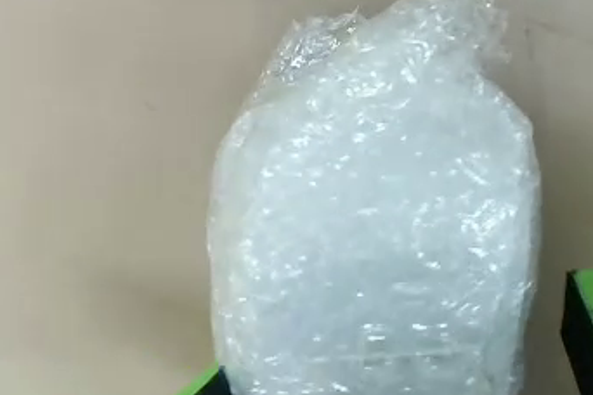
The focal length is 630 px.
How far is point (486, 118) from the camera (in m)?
0.108
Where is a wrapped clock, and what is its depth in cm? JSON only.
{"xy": [384, 170], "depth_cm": 10.9}
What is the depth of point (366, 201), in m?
0.109
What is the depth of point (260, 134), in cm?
11.7
